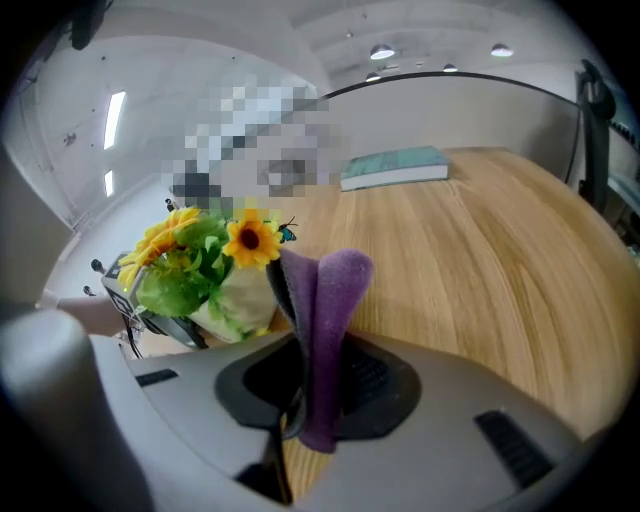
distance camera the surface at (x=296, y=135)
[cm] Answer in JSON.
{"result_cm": 43.2}
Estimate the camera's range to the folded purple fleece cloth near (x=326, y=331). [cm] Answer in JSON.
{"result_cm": 8.3}
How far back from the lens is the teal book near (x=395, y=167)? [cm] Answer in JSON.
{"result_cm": 28.1}
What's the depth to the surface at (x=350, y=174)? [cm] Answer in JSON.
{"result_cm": 33.4}
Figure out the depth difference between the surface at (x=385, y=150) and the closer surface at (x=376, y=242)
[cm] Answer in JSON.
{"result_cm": 21.2}
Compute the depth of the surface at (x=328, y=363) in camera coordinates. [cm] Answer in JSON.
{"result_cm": 8.1}
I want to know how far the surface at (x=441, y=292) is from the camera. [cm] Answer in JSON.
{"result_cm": 11.9}
